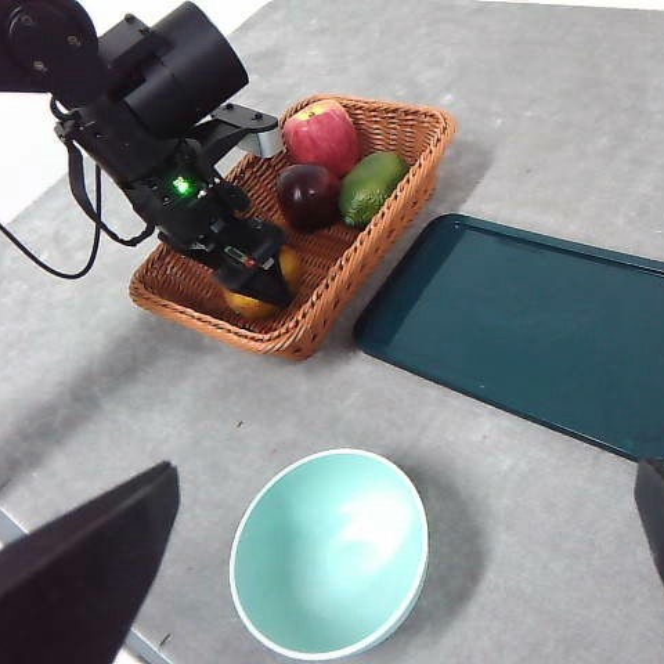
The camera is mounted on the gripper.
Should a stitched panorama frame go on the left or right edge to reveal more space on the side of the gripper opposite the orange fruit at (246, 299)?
Right.

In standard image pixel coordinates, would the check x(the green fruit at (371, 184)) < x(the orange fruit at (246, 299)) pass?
No.

